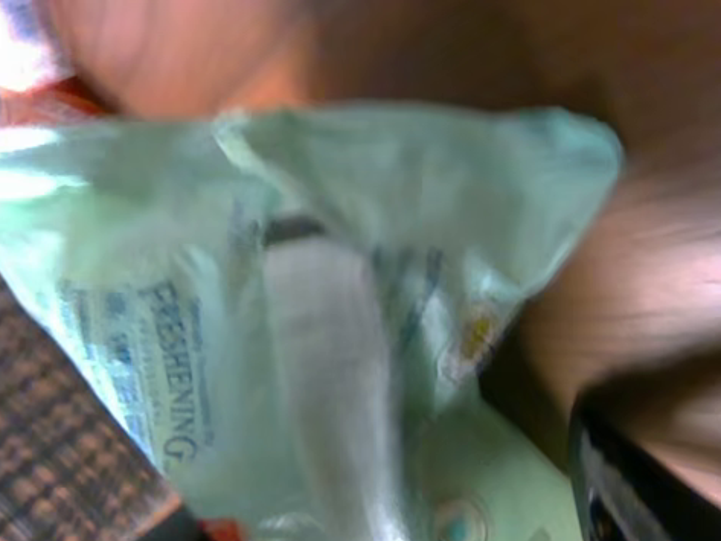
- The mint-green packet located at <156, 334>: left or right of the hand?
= left
